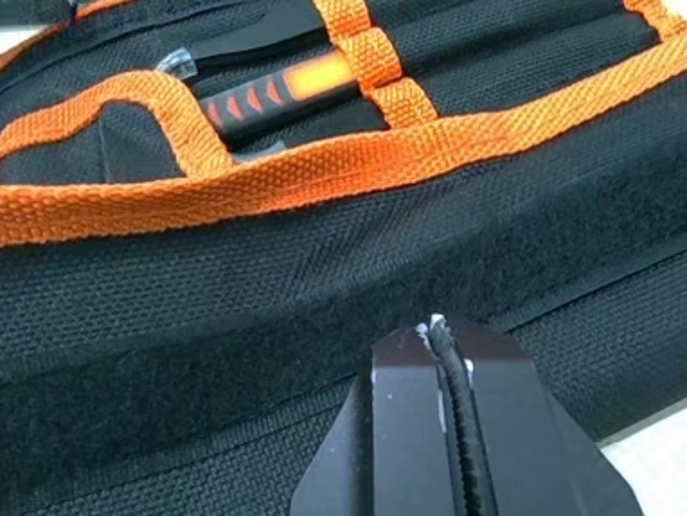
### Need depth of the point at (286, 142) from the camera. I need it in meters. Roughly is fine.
0.15 meters.

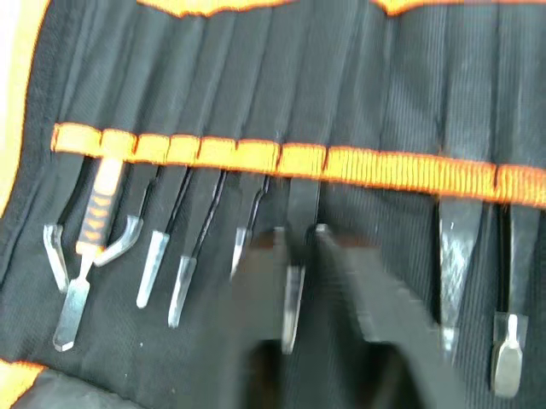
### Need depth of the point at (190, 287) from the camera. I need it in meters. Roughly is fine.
0.11 meters.

